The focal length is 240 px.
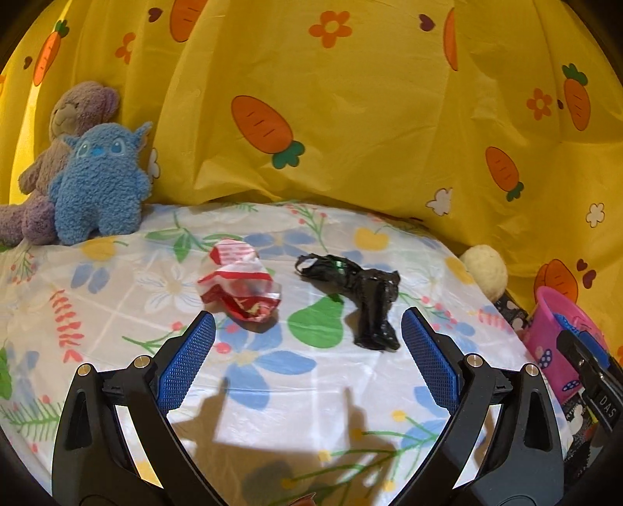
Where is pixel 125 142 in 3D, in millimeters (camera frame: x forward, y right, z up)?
(273, -301, 174)

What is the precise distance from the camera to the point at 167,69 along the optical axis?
26.6 centimetres

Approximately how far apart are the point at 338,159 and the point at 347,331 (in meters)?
0.288

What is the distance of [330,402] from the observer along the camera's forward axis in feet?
0.545

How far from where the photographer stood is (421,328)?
0.089 meters

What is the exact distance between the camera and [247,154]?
0.406 m

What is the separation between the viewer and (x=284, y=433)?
137 mm

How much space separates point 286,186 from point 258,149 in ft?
0.296

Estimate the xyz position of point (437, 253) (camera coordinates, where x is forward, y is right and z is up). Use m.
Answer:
(0.392, 0.237, -0.011)

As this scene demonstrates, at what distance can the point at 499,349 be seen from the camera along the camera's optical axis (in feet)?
0.755

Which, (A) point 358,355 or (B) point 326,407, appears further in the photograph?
(A) point 358,355

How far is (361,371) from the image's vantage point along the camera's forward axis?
0.197 m

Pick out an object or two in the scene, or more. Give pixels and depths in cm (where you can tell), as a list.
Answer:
- brown-purple teddy (64, 129)
- floral sheet (116, 295): 20.3 cm
- yellow carrot-print cloth (350, 116): 33.9 cm

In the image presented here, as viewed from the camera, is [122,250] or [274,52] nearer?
[122,250]

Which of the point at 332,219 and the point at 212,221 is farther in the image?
the point at 332,219

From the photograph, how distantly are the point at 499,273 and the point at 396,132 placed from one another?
1.193ft

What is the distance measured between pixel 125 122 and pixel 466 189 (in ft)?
2.312

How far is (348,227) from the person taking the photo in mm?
423
